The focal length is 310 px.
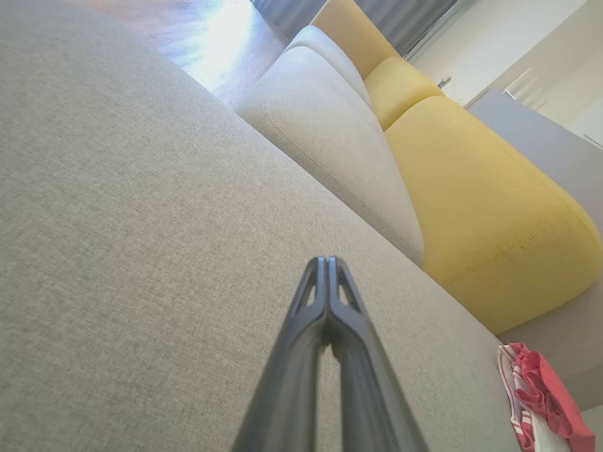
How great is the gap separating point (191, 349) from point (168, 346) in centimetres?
1.2

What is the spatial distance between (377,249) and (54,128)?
0.36 meters

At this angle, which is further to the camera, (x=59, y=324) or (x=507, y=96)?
(x=507, y=96)

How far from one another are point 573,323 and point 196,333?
947 millimetres

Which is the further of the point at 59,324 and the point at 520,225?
the point at 520,225

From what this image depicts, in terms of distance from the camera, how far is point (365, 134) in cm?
96.5

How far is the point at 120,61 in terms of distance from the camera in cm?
31.4

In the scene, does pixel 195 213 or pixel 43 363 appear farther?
pixel 195 213

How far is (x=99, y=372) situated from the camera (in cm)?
14.3

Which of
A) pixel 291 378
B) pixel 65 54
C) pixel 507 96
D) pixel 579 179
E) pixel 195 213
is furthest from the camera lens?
pixel 507 96

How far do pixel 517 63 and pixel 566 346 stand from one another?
5.188 ft

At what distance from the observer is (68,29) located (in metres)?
0.30

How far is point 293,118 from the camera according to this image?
640mm

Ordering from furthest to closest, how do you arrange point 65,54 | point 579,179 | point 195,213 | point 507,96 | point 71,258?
point 507,96 > point 579,179 > point 65,54 > point 195,213 > point 71,258

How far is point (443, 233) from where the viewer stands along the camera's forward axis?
826 millimetres

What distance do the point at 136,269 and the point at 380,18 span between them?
3.82 m

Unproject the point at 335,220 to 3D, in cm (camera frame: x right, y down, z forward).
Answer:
(4.5, -0.7, 39.7)

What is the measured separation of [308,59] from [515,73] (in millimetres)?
1281

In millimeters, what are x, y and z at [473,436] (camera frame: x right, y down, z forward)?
(179, 220, 292)

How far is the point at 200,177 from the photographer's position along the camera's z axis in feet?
0.88

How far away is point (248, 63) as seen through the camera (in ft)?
6.08

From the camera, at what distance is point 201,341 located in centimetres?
18.1

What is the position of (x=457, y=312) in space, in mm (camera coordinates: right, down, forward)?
(267, 149, 498)
